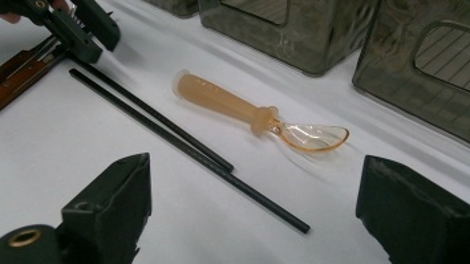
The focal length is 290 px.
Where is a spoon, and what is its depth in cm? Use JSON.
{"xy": [308, 138], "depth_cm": 18.7}
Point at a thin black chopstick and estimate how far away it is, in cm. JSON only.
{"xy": [142, 118], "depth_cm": 20.9}
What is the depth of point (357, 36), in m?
0.23
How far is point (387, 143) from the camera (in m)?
0.18
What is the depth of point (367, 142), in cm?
18.2
